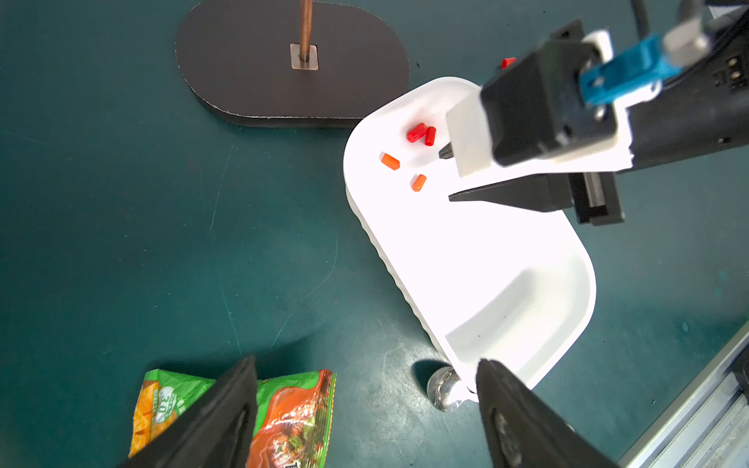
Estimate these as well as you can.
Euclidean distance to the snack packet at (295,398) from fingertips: 5.0 in
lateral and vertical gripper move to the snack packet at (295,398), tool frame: 2.1 in to the left, 4.0 in down
